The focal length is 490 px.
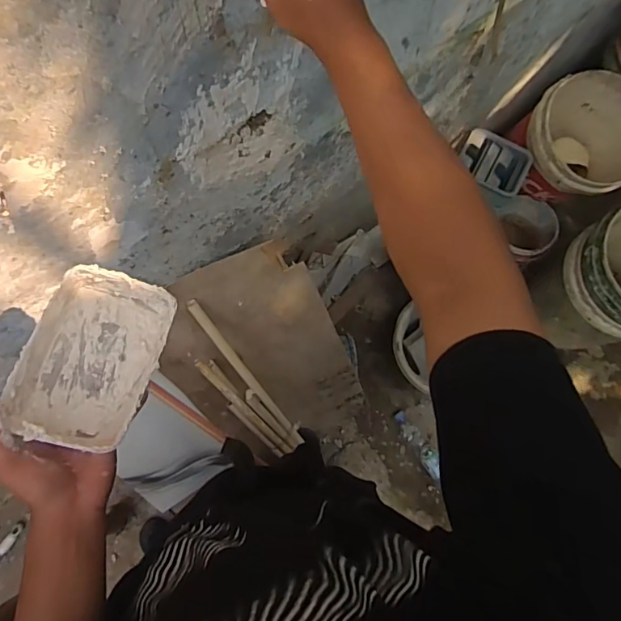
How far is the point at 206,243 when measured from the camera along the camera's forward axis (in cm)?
93.8

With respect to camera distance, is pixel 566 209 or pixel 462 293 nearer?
pixel 462 293

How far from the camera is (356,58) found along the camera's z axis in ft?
1.26

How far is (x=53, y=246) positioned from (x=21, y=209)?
0.10 metres

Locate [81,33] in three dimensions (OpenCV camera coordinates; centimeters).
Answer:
(-20.1, -24.3, 42.2)

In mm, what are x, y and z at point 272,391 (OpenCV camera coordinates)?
(-104, 225, 1363)

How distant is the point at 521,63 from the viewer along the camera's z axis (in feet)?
4.07

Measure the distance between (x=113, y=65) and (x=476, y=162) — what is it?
43.45 inches

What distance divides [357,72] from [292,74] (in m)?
0.32

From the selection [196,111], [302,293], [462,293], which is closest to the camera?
[462,293]

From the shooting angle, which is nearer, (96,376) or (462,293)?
(462,293)

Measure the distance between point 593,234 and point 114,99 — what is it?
3.754 ft

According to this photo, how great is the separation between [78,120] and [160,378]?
2.470ft

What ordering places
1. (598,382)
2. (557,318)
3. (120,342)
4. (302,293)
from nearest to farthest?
(120,342) → (302,293) → (557,318) → (598,382)

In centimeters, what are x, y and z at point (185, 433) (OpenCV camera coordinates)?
(-35.8, 35.1, 140.8)

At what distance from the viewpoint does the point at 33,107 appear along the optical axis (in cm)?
45.4

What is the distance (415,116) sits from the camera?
378mm

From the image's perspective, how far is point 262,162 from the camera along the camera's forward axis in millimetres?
817

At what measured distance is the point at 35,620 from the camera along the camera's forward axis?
0.41 metres

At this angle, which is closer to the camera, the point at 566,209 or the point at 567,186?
the point at 567,186

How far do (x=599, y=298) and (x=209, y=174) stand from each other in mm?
984

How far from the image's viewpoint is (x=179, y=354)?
1118mm

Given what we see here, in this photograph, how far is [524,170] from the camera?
4.450 feet
